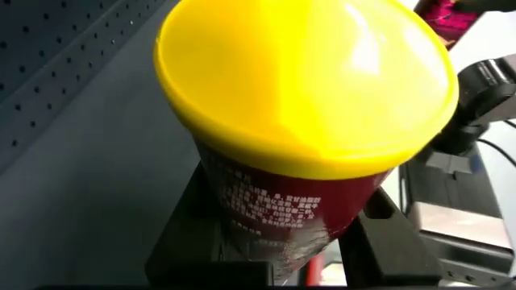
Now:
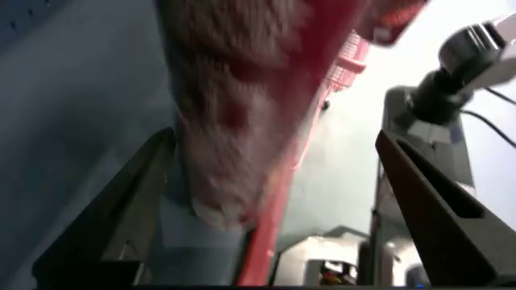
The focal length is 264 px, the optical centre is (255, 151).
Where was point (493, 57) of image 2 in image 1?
[508, 91]
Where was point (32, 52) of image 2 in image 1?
[63, 130]
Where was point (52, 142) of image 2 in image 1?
[90, 227]
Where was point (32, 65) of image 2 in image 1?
[64, 144]
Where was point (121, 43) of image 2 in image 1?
[146, 112]
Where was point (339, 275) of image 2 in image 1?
out of view
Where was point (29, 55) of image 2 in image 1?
[60, 134]
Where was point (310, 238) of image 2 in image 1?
[327, 265]
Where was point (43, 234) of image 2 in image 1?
out of view
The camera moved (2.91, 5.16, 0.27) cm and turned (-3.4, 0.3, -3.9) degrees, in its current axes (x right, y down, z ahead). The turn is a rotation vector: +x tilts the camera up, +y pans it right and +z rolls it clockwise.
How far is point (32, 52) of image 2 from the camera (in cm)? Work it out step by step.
Match in image 1: (63, 130)
Lens distortion: small
With the camera's turn undone = (63, 130) rotated by (3.4, -0.3, 3.9) degrees = (62, 101)
Parallax in y = 101 − 52 = 49 px
Pixels from centre = 101 − 151 = -50 px
Depth = (focal length × move down − pixels from centre × move ahead) ÷ parallax = (264 × 5.16 − (-50) × 0.27) ÷ 49 = (1362.24 − (-13.5)) ÷ 49 = 1375.74 ÷ 49 = 28.1 cm
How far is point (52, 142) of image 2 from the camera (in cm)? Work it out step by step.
Match in image 1: (90, 227)
Lens distortion: small
With the camera's turn undone = (90, 227) rotated by (3.4, -0.3, 3.9) degrees = (86, 199)
Parallax in y = 199 − 142 = 57 px
Pixels from centre = 199 − 151 = 48 px
Depth = (focal length × move down − pixels from centre × move ahead) ÷ parallax = (264 × 5.16 − 48 × 0.27) ÷ 57 = (1362.24 − 12.96) ÷ 57 = 1349.28 ÷ 57 = 23.7 cm
